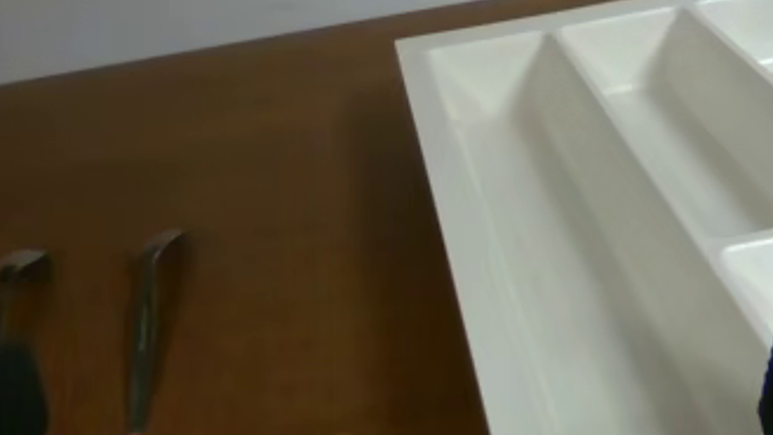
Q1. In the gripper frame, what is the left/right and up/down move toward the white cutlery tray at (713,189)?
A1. Right: 5.9 inches / down: 5.1 inches

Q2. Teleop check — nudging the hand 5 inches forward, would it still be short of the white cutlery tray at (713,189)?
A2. Yes

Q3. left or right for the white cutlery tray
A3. Right

